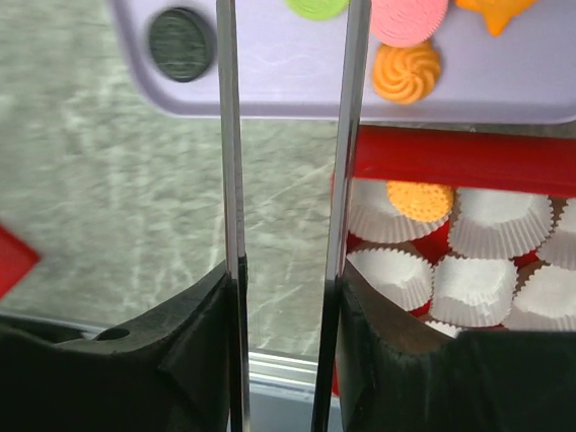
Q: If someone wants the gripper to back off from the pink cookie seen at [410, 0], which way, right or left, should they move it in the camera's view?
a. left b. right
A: a
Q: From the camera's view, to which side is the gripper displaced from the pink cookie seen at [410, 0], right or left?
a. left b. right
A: a
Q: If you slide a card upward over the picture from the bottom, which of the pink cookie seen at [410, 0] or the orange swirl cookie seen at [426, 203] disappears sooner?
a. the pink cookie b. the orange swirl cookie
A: b
